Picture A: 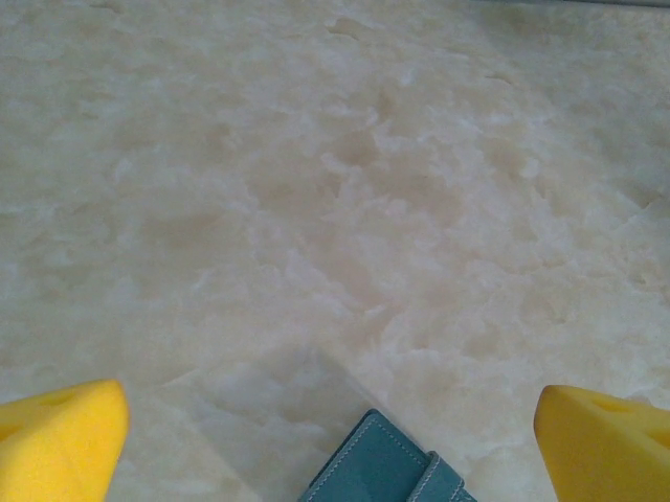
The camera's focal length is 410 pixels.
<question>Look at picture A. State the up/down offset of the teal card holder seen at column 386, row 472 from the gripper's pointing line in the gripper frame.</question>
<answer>13.7 cm down.</answer>
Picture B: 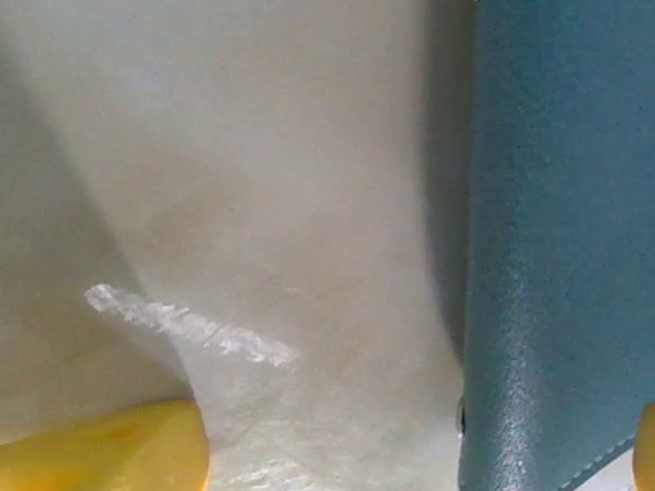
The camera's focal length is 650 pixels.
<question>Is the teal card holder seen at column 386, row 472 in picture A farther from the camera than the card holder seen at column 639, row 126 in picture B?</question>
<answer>Yes.</answer>
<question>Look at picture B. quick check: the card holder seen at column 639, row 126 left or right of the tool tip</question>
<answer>Right.</answer>
